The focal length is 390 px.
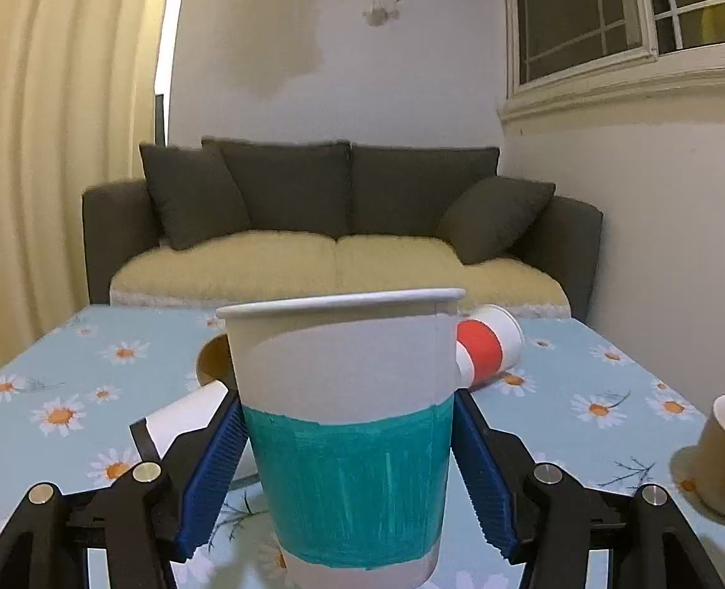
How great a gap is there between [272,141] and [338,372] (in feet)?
4.92

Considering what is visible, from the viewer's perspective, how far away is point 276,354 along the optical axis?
85 mm

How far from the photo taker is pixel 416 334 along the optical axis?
3.38 inches

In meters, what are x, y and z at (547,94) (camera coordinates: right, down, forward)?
(0.606, -0.651, 1.047)

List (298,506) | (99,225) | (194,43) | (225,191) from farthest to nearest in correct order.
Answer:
(194,43)
(225,191)
(99,225)
(298,506)

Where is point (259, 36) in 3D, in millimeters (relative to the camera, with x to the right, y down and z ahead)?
(-404, -1036, 1269)

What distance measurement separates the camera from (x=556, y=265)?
3.112 feet

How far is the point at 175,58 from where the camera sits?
1.27 m

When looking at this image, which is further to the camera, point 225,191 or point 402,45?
point 402,45

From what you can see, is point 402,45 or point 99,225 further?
point 402,45

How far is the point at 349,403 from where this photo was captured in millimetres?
83

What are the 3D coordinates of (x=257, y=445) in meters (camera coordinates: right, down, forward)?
(-0.028, 0.040, 0.096)

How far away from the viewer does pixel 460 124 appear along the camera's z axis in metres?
1.42

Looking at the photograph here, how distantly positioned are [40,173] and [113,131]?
43.6 centimetres

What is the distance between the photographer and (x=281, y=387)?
8.6cm

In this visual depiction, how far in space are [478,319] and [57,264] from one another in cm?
113.0

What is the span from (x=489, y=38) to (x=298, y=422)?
173.1 centimetres

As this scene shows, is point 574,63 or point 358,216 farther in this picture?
point 358,216

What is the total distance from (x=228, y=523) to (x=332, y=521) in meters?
0.15

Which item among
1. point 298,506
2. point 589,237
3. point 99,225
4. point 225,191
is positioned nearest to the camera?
point 298,506

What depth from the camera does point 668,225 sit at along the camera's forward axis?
24.72 inches

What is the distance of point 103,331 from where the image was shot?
17.04 inches

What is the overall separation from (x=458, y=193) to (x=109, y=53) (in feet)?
4.40
